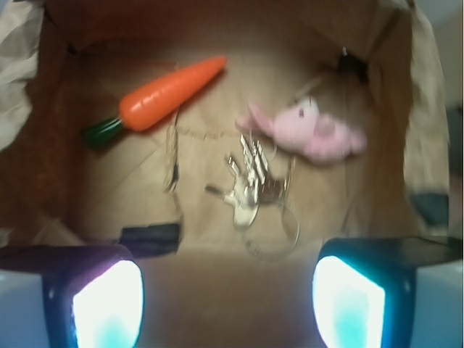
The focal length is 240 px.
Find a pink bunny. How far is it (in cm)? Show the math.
Location: (301, 130)
Edge pixels: (293, 151), (315, 101)
Apparent size = √((315 − 293)² + (151 − 101)²) = 55 px
True size ≈ 4.2 cm
Distance from the camera = focal length × true size ÷ apparent size = 240 × 4.2 ÷ 55 = 18.3 cm
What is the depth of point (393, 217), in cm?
17.0
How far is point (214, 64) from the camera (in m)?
0.194
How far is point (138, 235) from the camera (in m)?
0.198
